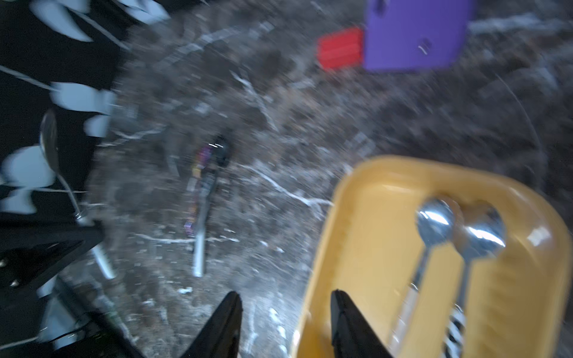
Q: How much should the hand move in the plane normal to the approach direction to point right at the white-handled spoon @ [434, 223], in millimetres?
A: right: 156 mm / down: 40 mm
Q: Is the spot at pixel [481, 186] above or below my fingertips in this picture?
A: above
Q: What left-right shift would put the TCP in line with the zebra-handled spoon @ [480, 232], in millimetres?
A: right: 189 mm
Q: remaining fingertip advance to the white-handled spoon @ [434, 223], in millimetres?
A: 109 mm
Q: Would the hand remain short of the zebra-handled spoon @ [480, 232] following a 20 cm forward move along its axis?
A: no
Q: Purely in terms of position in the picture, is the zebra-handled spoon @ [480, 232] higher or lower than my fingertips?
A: higher
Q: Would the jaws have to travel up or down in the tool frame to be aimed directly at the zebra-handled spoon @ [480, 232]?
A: down
